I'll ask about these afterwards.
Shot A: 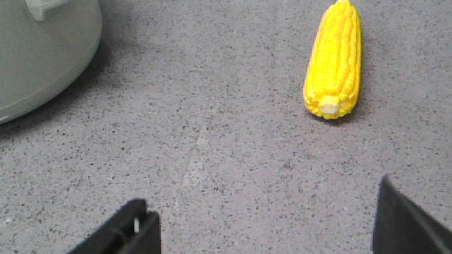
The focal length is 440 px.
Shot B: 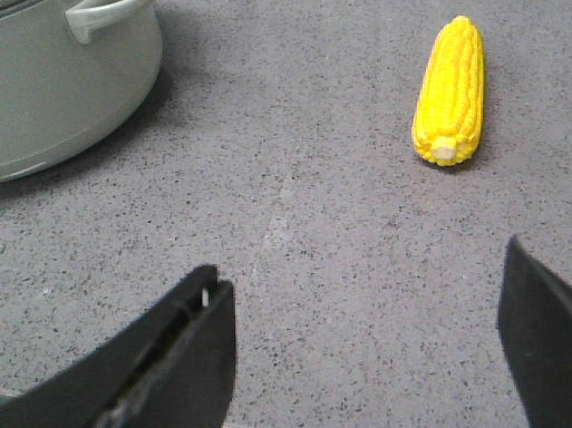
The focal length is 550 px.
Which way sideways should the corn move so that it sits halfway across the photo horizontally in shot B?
Left

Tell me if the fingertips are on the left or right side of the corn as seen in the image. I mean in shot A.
Left

